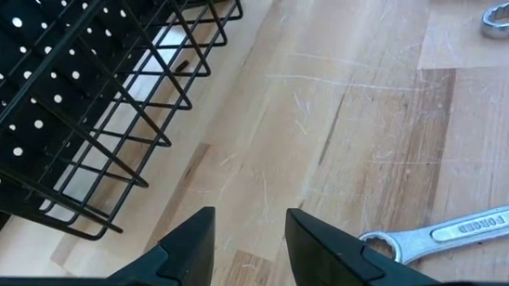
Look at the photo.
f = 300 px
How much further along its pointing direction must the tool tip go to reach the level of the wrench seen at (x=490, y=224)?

12 mm

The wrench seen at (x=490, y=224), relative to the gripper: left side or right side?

right

